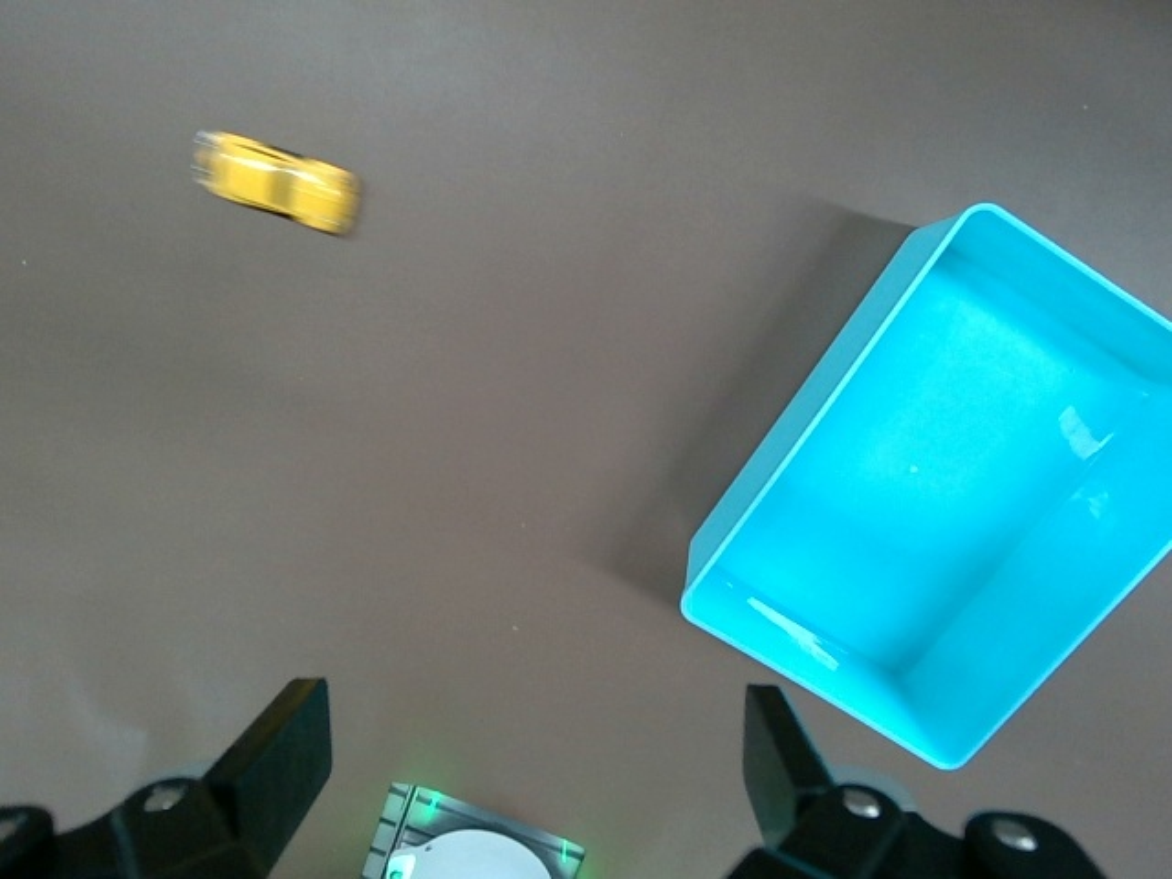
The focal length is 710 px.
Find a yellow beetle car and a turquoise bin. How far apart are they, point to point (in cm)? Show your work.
Yellow beetle car: at (249, 173), depth ≈ 52.8 cm
Turquoise bin: at (949, 504), depth ≈ 55.8 cm
Gap across the image ≈ 59.6 cm
Depth gap = 55.8 − 52.8 = 3.0 cm
Distance = √(gap across the image² + depth gap²) = √(59.6² + 3.0²) = 59.7 cm
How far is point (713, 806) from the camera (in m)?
0.647
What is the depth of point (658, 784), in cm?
64.5
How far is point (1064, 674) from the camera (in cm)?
58.7
